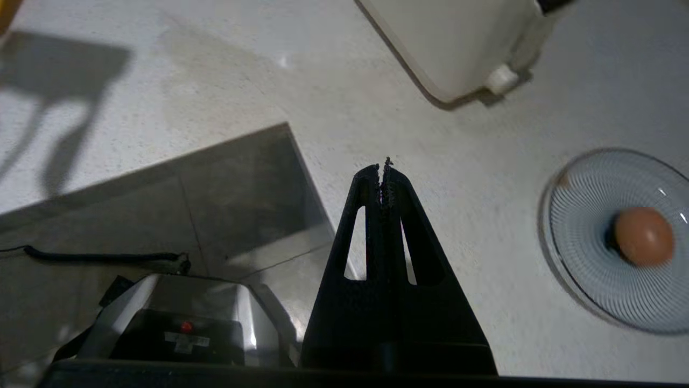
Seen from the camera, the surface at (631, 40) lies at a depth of 16.2 in.
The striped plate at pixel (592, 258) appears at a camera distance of 13.0 in.
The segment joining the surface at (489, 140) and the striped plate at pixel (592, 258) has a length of 5.9 in.
